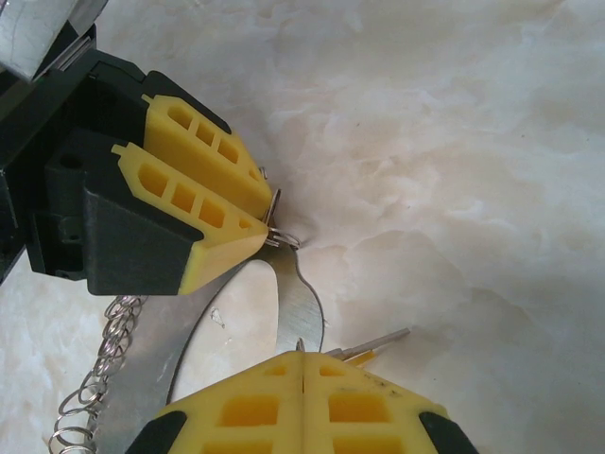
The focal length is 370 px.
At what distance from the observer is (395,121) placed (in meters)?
0.164

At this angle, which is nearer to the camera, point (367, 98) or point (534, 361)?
point (534, 361)

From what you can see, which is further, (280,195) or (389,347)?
(280,195)

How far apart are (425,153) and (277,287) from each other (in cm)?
8.6

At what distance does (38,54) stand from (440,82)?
150 mm

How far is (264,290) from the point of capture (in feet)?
0.569

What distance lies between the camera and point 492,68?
149 mm

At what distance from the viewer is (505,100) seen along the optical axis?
0.468 ft

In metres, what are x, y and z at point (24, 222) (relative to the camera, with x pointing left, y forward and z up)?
(0.084, 0.111, 0.002)

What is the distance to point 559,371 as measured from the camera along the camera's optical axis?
0.112m

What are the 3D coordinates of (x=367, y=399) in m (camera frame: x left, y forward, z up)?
(-0.012, 0.071, -0.032)

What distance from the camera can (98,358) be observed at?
0.218 meters

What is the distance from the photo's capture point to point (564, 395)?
0.110 meters

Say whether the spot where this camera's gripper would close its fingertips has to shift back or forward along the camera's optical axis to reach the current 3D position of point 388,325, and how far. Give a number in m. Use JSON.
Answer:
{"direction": "forward", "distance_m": 0.048}

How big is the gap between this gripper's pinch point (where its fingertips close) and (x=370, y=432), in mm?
37

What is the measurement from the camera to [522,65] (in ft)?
0.470

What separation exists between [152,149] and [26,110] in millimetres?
44

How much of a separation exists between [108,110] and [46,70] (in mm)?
22

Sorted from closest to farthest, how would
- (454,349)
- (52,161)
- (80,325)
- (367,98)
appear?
1. (52,161)
2. (454,349)
3. (367,98)
4. (80,325)

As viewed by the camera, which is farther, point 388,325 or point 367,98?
point 367,98

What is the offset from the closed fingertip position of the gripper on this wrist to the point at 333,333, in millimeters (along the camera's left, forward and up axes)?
(-12, 58, -6)

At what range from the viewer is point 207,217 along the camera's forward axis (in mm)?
137

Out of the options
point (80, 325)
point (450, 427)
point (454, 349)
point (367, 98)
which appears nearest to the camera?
point (450, 427)

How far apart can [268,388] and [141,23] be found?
1.127 ft

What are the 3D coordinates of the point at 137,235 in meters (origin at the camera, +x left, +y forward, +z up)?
(0.052, 0.117, -0.002)

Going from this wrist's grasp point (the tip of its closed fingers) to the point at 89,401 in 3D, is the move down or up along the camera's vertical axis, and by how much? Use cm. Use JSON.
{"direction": "down", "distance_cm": 6.3}
